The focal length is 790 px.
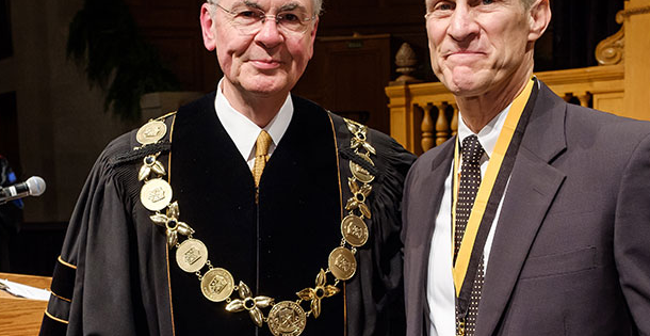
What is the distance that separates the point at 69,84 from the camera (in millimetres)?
11099

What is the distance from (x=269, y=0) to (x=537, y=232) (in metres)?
0.86

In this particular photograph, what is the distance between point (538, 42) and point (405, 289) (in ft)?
26.7

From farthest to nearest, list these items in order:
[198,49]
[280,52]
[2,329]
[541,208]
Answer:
[198,49] → [2,329] → [280,52] → [541,208]

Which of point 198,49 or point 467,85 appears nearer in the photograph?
point 467,85

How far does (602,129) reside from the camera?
152 cm

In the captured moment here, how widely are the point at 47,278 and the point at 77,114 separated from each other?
8025 millimetres

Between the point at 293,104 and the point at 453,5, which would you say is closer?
the point at 453,5

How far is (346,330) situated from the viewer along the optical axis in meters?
2.06

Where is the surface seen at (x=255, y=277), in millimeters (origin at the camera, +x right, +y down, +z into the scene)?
(-180, 284, 2039)

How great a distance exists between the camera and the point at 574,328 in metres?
1.43

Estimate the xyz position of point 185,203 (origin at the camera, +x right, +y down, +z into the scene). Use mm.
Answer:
(-357, 91, 2045)

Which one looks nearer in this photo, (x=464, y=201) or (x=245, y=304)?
(x=464, y=201)

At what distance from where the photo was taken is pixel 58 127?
11123 millimetres

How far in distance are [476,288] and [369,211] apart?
0.61 meters

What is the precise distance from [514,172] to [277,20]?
2.33 ft

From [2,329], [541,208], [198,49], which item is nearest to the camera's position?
[541,208]

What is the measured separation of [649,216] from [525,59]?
457mm

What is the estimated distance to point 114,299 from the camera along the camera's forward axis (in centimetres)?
188

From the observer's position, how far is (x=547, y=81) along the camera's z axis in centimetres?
541

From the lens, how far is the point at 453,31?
1.60m

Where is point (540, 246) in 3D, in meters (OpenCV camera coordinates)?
(0.41, 0.15, 1.47)

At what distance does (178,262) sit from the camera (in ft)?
6.51
